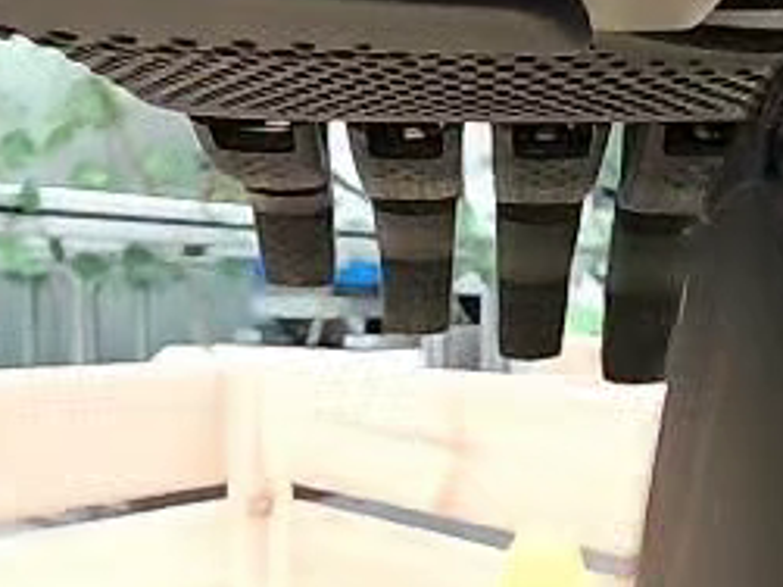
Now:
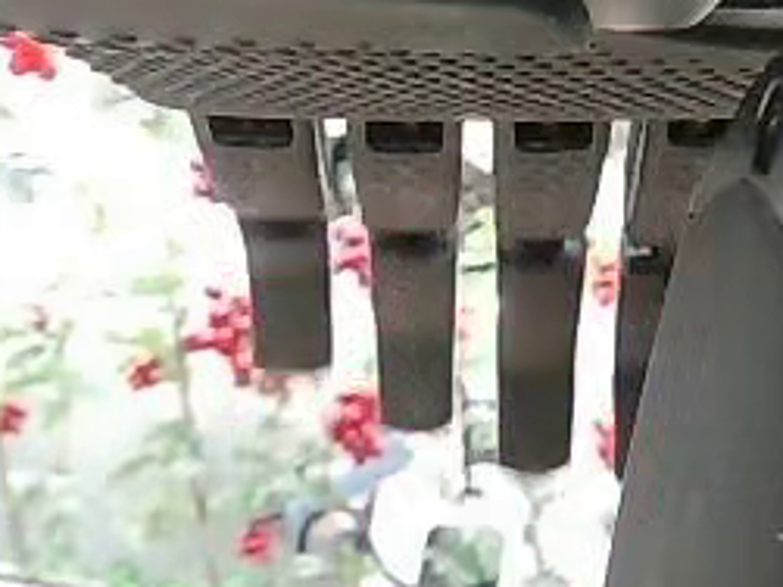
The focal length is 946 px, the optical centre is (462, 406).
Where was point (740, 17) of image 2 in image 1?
on the gripper
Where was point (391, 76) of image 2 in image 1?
on the gripper
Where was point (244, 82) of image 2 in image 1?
on the gripper
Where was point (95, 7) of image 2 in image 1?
on the gripper
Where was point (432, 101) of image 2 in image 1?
on the gripper
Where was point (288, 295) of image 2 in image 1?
moved
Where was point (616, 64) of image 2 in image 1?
on the gripper
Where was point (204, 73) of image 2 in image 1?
on the gripper
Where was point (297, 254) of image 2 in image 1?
moved
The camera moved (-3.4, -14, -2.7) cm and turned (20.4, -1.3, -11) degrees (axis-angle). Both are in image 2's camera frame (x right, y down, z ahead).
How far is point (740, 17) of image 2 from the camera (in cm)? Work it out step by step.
Match in image 1: it moves with the camera, so can't triangulate
Estimated depth ≈ 7.1 cm
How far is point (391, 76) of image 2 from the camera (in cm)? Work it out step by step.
Match in image 1: it moves with the camera, so can't triangulate
Estimated depth ≈ 8.6 cm
